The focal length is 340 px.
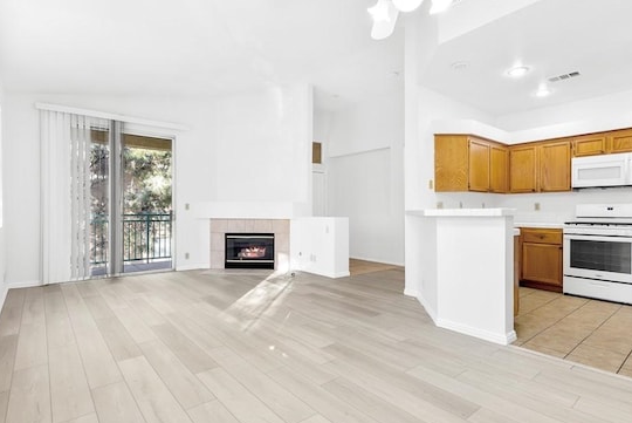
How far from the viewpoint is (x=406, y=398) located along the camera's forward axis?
6.02ft

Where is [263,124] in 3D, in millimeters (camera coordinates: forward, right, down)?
(6032, -898, -1509)

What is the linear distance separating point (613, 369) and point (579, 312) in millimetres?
1462

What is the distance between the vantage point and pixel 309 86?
5713 mm

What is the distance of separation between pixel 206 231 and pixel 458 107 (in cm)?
448

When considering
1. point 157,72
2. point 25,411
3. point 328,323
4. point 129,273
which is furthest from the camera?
point 129,273

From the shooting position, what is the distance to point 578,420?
1.62m

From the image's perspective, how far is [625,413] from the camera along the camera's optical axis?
65.6 inches

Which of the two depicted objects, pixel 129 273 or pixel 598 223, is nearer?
pixel 598 223

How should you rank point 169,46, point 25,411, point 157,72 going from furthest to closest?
point 157,72, point 169,46, point 25,411

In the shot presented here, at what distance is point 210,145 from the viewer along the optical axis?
6.21 metres

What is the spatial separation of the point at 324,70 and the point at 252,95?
5.11 feet

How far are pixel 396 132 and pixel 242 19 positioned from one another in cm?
377

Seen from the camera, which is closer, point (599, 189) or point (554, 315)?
point (554, 315)

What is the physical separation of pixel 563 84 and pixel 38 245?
23.5ft

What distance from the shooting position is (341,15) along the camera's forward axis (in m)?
3.43

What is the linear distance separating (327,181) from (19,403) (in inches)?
253

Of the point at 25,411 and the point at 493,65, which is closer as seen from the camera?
the point at 25,411

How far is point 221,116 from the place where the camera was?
622 cm

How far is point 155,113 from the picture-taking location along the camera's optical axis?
571 cm

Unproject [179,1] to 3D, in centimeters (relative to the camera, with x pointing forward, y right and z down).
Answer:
(308, -120, -185)

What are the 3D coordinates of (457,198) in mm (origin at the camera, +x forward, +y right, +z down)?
(4664, 1952, -177)

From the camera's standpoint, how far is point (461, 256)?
111 inches
